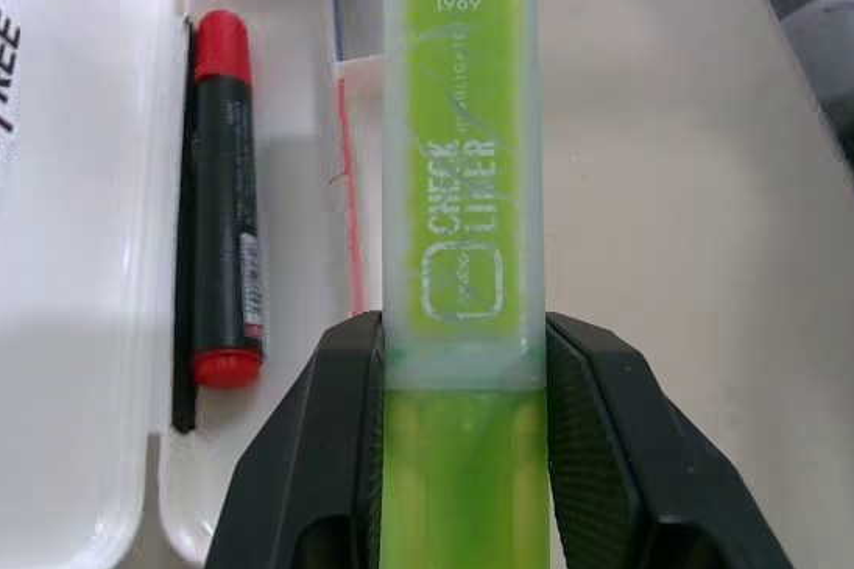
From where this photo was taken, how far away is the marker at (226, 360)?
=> The depth is 14.5cm.
